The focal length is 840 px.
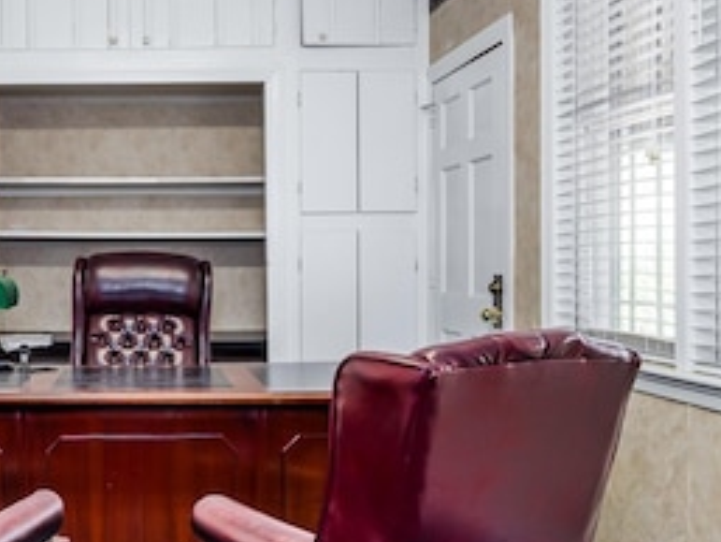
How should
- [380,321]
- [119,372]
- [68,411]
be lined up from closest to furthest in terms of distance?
[68,411] → [119,372] → [380,321]

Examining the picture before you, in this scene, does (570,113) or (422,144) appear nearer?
(570,113)

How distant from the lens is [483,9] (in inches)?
154

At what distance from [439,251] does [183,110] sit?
160 centimetres

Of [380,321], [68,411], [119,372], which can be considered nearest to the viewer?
[68,411]

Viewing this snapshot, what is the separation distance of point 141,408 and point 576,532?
1229mm

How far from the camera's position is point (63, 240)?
4447mm

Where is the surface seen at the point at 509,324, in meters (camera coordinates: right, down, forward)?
(0.58, 0.23, 3.78)

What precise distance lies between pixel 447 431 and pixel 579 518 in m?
0.44

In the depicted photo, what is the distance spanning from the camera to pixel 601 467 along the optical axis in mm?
1721

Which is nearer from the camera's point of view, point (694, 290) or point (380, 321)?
point (694, 290)

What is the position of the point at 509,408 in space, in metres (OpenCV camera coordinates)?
(0.23, 0.23, 1.51)

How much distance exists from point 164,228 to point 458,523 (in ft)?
11.1

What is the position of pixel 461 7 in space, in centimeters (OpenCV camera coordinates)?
(42, -122, 415)

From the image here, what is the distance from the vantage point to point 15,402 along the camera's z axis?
229cm

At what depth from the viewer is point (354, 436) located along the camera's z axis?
1.49 metres

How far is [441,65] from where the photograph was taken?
434cm

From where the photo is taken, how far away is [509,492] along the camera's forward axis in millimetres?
1563

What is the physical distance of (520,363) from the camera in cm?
151

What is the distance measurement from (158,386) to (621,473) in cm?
148

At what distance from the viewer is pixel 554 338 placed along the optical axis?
1.58 m

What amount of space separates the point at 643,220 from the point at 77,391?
5.99 ft
